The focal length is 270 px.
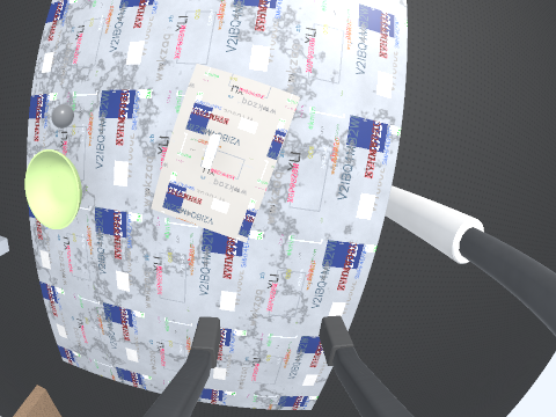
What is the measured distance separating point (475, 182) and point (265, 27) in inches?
52.80

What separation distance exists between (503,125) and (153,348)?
1808mm

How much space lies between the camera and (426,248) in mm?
1198

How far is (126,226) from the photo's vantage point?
0.377 meters

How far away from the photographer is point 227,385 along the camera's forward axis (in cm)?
47.4

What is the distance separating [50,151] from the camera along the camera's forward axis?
29.7 cm

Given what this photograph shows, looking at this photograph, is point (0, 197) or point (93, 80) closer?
point (93, 80)

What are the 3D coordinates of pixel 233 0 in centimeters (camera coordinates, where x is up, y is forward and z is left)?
(30.9, 30.8, 5.7)

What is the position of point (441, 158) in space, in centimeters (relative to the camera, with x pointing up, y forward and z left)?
(23.5, 109.3, -78.4)

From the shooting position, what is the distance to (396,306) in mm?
1267

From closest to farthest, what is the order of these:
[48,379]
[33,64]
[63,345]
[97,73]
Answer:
[97,73] < [63,345] < [33,64] < [48,379]

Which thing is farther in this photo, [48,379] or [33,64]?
[48,379]

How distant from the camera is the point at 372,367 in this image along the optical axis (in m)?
1.377

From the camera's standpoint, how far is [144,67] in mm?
321

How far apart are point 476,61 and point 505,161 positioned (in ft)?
1.865

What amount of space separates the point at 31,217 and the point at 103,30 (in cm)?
37.1

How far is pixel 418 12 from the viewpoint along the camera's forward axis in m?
0.916
